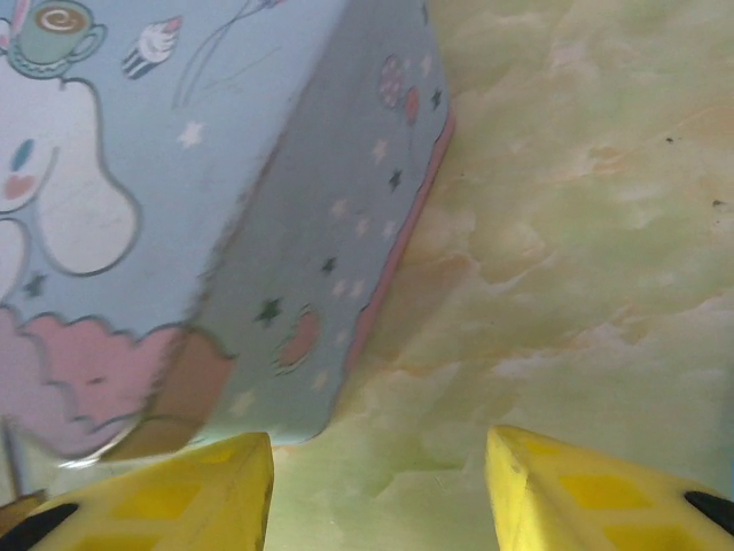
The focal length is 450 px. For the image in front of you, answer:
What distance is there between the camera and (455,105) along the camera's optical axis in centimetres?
15.5

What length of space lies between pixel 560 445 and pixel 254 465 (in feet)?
0.183

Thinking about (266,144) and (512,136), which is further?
(512,136)

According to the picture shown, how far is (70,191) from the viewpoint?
0.301ft

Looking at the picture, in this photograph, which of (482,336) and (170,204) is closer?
(170,204)

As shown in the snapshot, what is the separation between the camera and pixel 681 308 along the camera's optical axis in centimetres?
11.4

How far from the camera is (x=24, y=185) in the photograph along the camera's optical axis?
3.84 inches

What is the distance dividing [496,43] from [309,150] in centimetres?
10.8

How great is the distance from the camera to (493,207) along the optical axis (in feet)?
0.459

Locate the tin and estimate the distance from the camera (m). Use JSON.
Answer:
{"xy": [173, 172], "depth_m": 0.083}

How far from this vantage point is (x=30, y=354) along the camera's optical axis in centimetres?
8.1

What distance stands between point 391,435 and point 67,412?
8.4cm

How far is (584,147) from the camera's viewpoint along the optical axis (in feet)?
0.444

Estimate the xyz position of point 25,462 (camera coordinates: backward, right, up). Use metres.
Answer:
(-0.177, -0.138, -0.074)

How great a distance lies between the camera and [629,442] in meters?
0.110

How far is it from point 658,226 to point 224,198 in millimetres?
114

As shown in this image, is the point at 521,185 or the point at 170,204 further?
the point at 521,185

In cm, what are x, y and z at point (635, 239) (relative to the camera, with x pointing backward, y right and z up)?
(-12.3, 7.4, 1.0)
